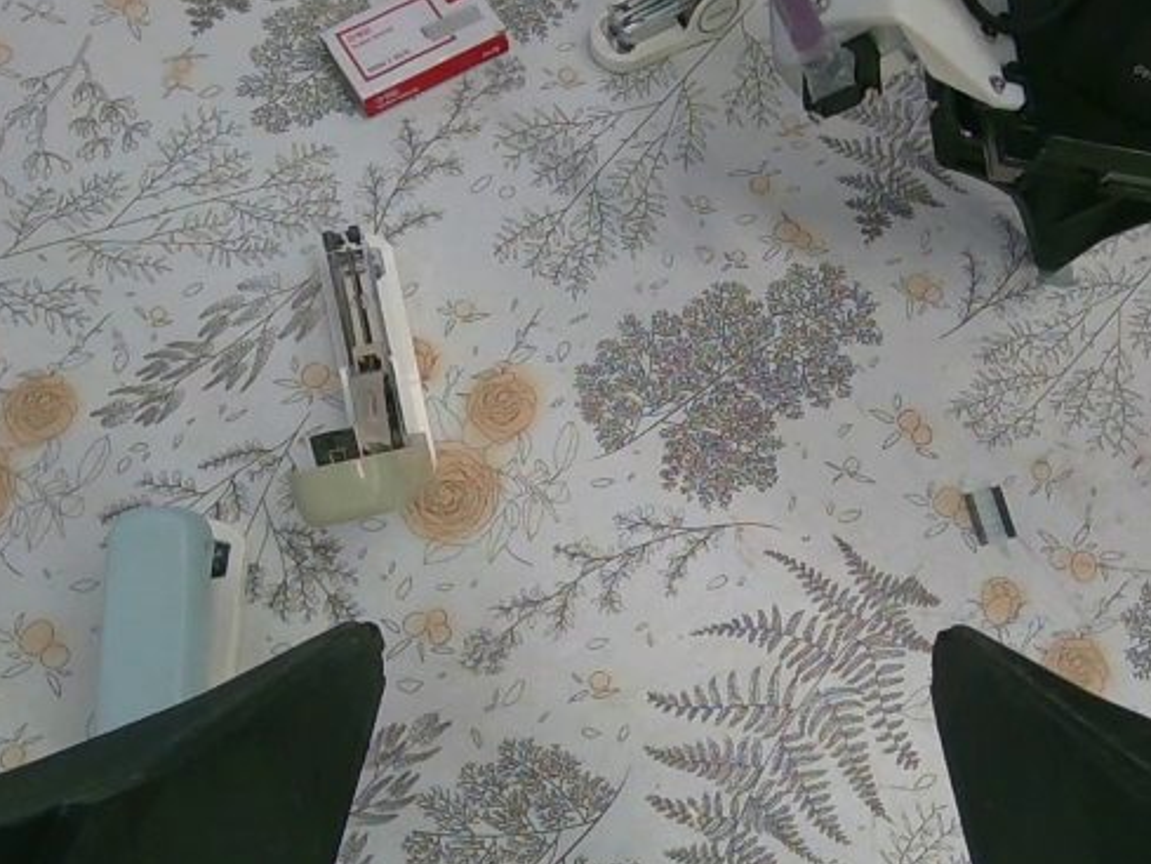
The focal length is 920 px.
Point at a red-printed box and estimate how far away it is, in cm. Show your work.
Location: (415, 43)
Edge pixels: (345, 77), (488, 5)
Size in pixels = sqrt((488 - 345)**2 + (77 - 5)**2) = 160 px
True size ~ 6.8 cm
Depth = focal length * true size / size in pixels = 920 * 6.8 / 160 = 39.1 cm
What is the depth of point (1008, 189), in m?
0.33
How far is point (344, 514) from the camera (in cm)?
29.1
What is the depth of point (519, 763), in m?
0.34
